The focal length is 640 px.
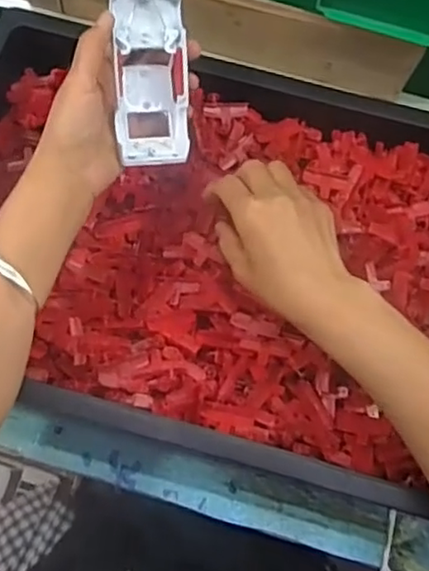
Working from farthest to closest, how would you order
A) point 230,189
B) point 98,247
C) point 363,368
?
point 98,247
point 230,189
point 363,368

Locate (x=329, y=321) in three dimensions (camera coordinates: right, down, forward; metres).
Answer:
(0.076, 0.024, 0.428)

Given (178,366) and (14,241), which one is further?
(178,366)

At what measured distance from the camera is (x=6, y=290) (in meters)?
0.40

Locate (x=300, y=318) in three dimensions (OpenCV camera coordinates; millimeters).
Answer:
(58, 22, 436)

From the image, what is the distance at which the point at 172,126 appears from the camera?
0.48 metres

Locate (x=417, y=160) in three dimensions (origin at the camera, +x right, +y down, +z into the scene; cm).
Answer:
(17.1, -10.6, 54.2)

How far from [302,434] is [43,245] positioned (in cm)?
23.3

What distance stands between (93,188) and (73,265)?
88 millimetres

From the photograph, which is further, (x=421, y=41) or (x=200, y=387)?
(x=421, y=41)

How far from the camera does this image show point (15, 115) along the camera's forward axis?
54.6 cm

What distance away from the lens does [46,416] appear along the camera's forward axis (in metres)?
0.52

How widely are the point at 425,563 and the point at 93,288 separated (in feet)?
1.08

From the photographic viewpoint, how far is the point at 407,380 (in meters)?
0.40

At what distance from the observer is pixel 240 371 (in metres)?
0.49

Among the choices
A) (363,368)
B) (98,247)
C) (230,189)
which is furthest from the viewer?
(98,247)

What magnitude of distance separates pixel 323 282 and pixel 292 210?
0.184 feet

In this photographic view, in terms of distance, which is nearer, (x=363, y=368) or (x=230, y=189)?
(x=363, y=368)

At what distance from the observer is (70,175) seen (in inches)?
16.99

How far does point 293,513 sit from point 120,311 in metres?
0.20

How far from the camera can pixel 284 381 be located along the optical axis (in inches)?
19.33

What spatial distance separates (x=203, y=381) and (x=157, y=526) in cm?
13.0

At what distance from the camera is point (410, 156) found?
540mm
